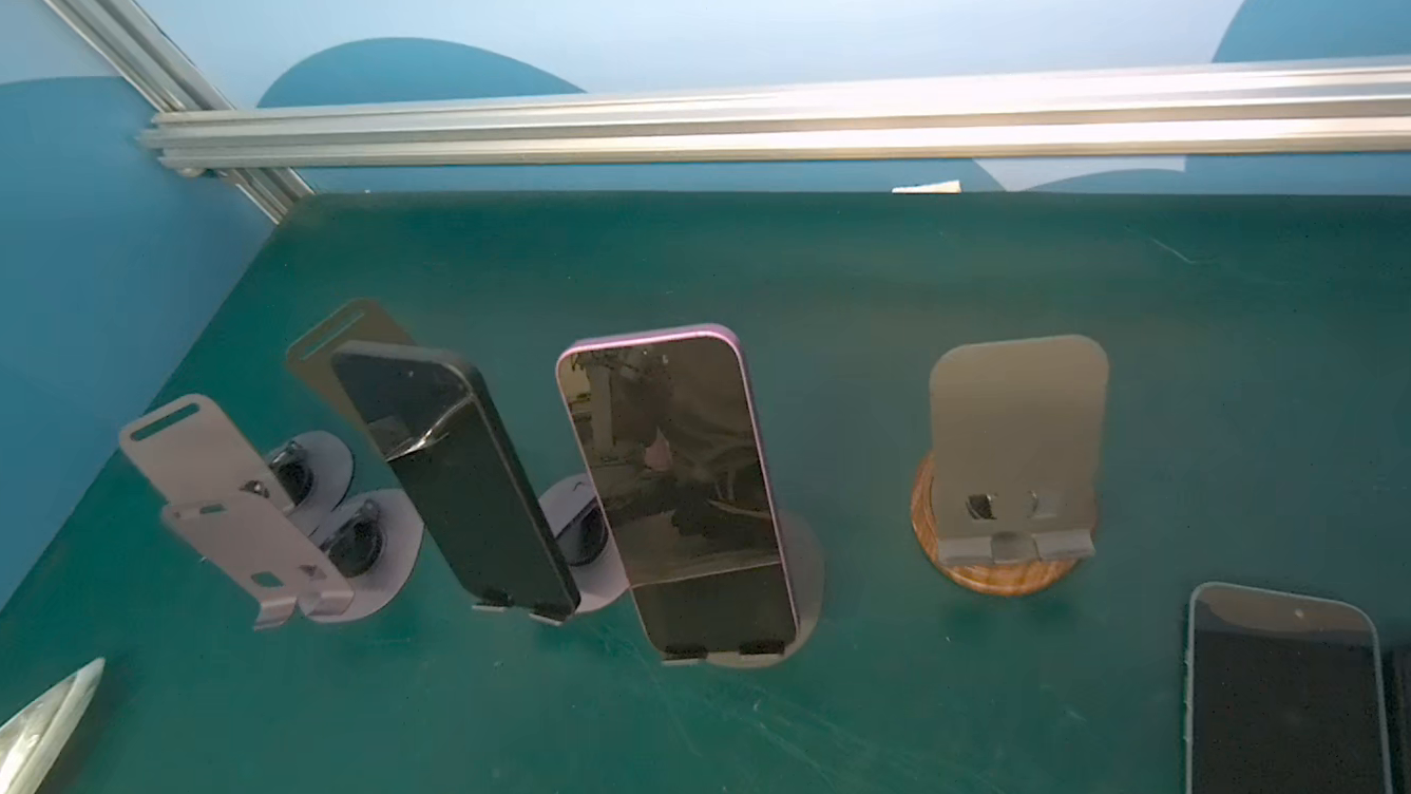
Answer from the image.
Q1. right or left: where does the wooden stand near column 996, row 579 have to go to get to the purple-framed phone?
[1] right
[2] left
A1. 2

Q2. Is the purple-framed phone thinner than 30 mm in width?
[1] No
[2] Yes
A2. 1

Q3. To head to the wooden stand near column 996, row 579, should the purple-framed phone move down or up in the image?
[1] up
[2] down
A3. 2

